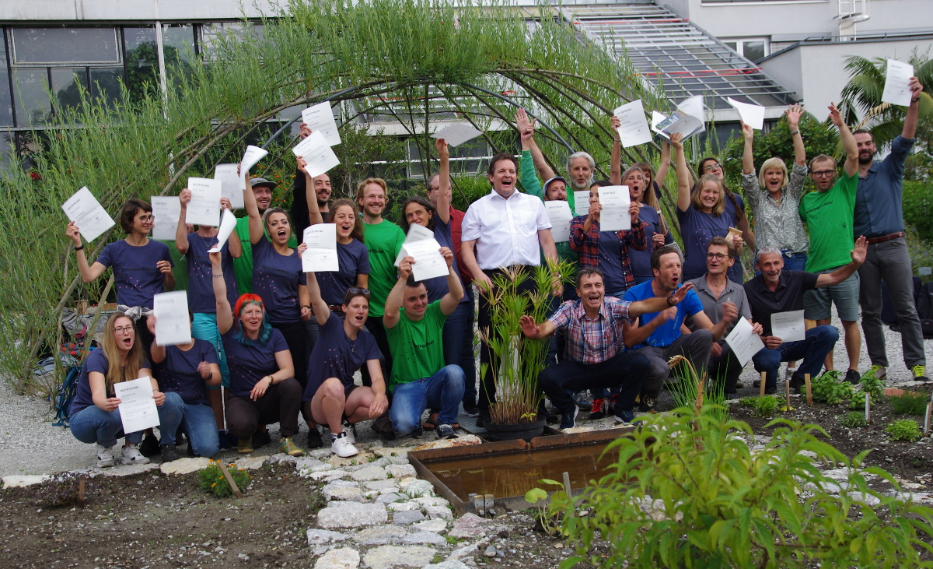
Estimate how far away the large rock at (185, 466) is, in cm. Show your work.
Edges: (160, 466), (209, 463)
Real size: about 31.6 cm
Size in the image = sqrt((209 - 160)^2 + (466 - 463)^2) = 49 px
Focal length: about 800 px
Distance from the camera = focal length * real size / size in the image = 800 * 31.6 / 49 = 515.9 cm
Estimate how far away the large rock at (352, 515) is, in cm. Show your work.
Edges: (317, 516), (387, 513)
Real size: about 34.6 cm
Size in the image = sqrt((387 - 317)^2 + (516 - 513)^2) = 70 px
Distance from the camera = focal length * real size / size in the image = 800 * 34.6 / 70 = 395.4 cm
